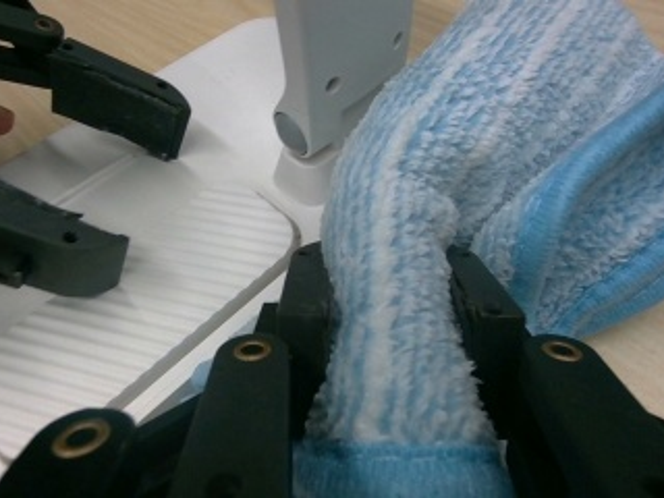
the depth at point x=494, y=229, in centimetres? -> 8.3cm
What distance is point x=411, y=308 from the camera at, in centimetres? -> 6.7cm
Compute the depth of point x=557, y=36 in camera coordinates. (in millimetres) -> 86mm
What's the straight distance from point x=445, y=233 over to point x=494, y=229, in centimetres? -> 1.1cm
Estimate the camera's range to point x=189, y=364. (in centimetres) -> 11.3cm
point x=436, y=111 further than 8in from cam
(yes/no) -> No
